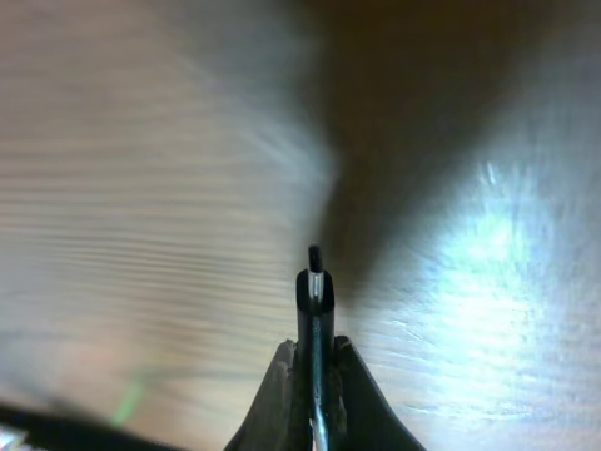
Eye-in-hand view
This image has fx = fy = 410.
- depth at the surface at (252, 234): 8.8 cm.
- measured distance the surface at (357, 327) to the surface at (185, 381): 11.1 cm.
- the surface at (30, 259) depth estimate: 13.3 cm.
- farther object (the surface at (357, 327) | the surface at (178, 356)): The surface at (178, 356).
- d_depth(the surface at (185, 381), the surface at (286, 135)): 11.7 cm.
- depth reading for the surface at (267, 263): 9.5 cm.
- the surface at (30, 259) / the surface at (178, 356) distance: 6.4 cm.
